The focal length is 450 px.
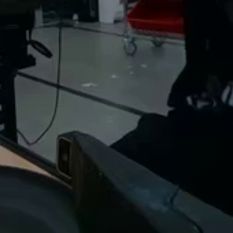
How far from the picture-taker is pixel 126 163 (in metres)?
0.091

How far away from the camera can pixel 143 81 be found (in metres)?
3.483

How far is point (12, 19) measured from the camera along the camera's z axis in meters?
0.887

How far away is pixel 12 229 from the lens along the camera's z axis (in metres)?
0.406

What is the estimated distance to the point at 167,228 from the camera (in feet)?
0.222

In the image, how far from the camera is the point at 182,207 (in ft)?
0.244

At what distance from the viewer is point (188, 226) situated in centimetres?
6.9
